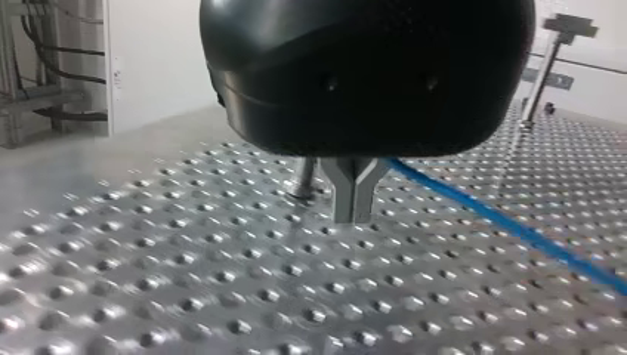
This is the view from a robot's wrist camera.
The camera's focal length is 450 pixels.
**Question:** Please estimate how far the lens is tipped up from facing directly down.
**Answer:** approximately 66°

